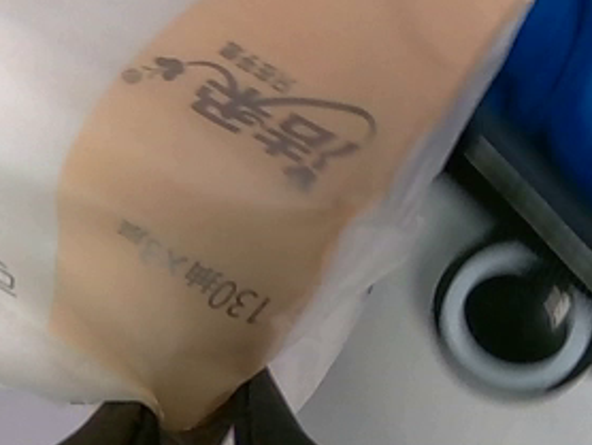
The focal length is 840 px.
Taking depth into account, what's the distance between the surface at (196, 254) and the surface at (231, 328)?
=> 1.1 cm
How far from the camera would you say the surface at (250, 301) is?
=> 9.6 cm
How far back from the lens is the surface at (196, 254)?
=> 9.4 cm
Let me check the distance from the surface at (546, 64) to the surface at (331, 201).
=> 14.9 cm
the depth at the surface at (169, 365)?
=> 10.4 cm
Judging from the image, how far is the surface at (250, 301) from the surface at (169, 365)?
=> 1.6 cm
